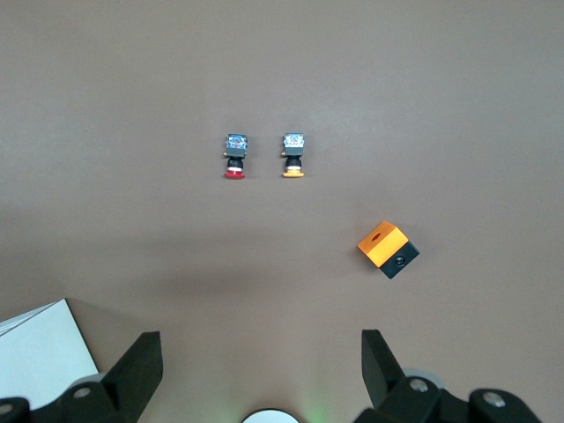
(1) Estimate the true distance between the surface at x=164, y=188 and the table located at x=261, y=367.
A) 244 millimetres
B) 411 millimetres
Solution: B) 411 millimetres
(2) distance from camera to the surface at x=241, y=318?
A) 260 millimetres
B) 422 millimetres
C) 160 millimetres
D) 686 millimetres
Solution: D) 686 millimetres
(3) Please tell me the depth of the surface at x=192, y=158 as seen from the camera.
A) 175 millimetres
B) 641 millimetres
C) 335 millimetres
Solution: B) 641 millimetres
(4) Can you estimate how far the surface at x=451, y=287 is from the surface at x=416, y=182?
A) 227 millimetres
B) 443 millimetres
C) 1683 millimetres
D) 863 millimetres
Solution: A) 227 millimetres
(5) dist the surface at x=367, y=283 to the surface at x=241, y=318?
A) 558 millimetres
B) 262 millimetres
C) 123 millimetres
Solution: B) 262 millimetres
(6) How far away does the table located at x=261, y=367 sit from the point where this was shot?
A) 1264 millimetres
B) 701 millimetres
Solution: B) 701 millimetres
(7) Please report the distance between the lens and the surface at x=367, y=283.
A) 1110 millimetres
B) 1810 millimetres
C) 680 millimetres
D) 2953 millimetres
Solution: C) 680 millimetres
